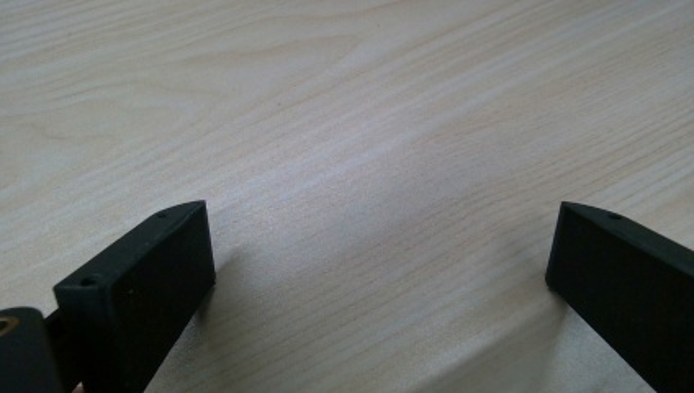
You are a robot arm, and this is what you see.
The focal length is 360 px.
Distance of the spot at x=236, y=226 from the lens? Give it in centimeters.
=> Roughly 14.4 cm.
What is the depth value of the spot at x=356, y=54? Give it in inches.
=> Roughly 7.3 in.
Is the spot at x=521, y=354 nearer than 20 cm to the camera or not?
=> Yes.
